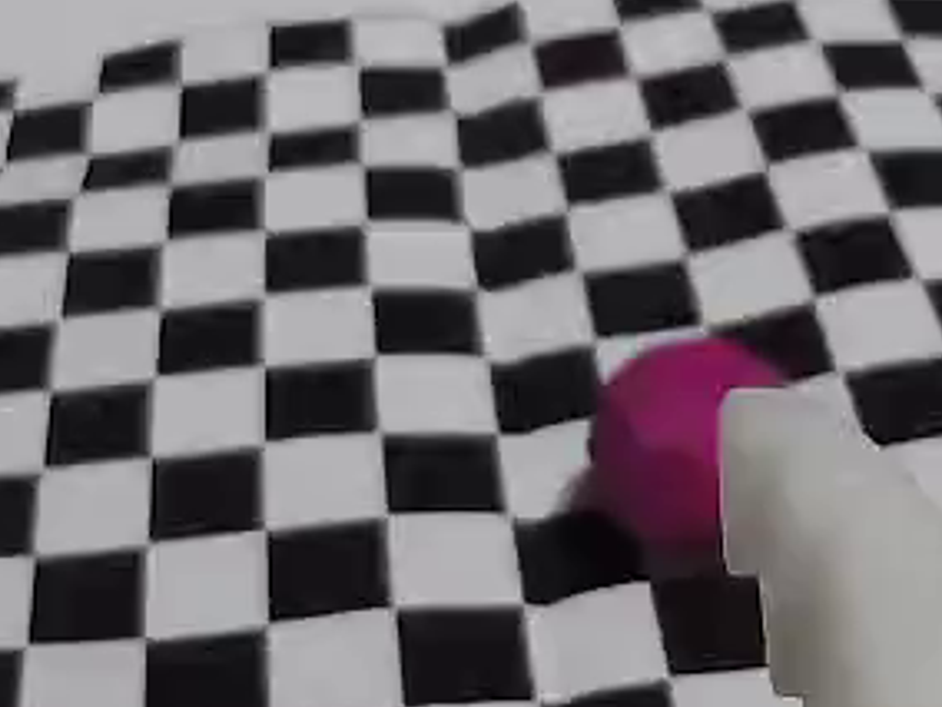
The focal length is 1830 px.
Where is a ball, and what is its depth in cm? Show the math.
Location: (655, 419)
Endpoints: (635, 538), (712, 337)
Size in pixels = √((712 - 635)² + (538 - 337)²) = 215 px
Real size ≈ 3.3 cm
Depth = focal length × real size / size in pixels = 1830 × 3.3 / 215 = 28.1 cm
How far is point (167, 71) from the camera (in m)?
0.411
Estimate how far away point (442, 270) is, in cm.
34.7
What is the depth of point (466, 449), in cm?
30.5
